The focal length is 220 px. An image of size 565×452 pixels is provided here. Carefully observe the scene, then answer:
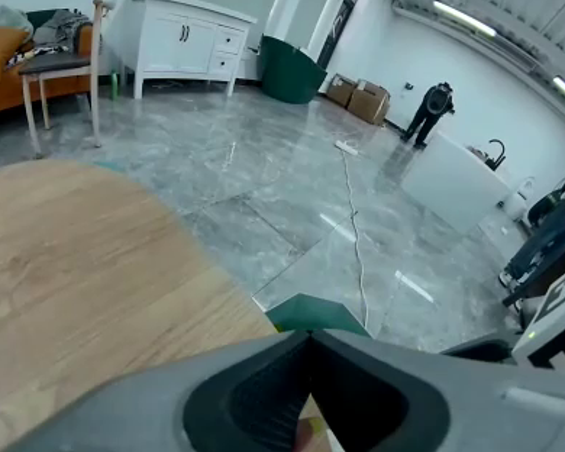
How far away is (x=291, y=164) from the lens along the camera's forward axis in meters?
1.33

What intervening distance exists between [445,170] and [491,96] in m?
4.01

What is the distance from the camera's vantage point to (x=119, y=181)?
0.21m

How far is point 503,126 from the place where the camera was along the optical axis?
2.97 m

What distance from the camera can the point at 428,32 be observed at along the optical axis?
311.9 centimetres

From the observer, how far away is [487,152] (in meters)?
3.40

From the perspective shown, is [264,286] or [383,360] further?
[264,286]

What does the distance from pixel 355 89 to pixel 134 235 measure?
4348 millimetres

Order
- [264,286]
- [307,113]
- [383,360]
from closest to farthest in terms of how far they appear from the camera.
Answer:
1. [383,360]
2. [264,286]
3. [307,113]

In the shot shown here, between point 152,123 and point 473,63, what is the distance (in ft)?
18.53

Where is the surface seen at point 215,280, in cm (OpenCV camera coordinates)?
(-5.5, 4.4, 17.4)

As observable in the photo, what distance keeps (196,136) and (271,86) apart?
1686 mm

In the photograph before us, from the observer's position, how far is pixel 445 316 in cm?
81.0

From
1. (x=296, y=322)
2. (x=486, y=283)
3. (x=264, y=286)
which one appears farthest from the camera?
(x=486, y=283)

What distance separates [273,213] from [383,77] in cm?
522.2

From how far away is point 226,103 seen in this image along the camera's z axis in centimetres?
181.9

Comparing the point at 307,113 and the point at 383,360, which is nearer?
the point at 383,360

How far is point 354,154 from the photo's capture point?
1878 millimetres

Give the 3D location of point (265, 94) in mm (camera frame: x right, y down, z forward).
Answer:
(-234, -1621, 2483)

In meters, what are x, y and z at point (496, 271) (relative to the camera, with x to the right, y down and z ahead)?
(1.727, 0.391, 1.291)

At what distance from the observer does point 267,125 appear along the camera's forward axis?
1709 mm

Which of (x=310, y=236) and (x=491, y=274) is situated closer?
(x=310, y=236)

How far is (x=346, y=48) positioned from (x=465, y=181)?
3.76 metres
